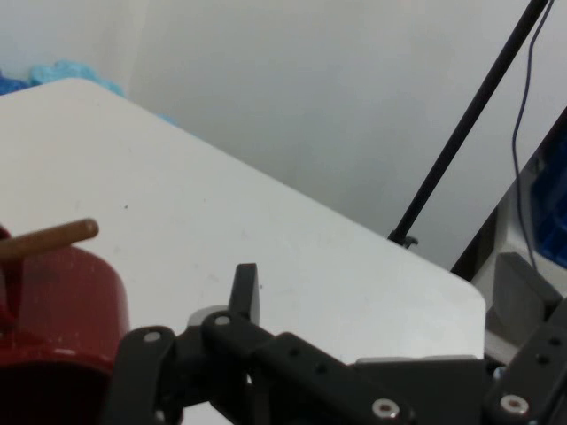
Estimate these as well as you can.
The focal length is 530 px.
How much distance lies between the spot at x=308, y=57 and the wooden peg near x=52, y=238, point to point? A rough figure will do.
0.87 m.
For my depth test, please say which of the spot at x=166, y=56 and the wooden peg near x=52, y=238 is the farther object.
The spot at x=166, y=56.
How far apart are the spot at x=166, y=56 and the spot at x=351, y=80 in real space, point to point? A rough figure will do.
0.37 m.
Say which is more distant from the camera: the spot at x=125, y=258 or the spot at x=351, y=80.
The spot at x=351, y=80.
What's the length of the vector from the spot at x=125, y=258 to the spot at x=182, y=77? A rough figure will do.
0.71 m.
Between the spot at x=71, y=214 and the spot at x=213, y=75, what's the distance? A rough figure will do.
0.66 m.
